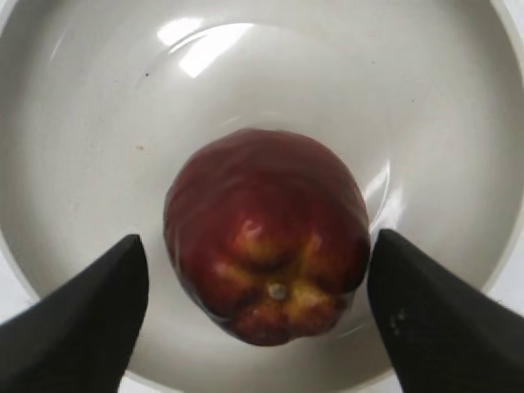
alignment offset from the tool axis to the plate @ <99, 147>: Left: 6.3 cm; up: 1.9 cm
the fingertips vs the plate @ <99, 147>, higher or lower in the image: Lower
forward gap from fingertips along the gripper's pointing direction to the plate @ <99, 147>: 5.4 cm
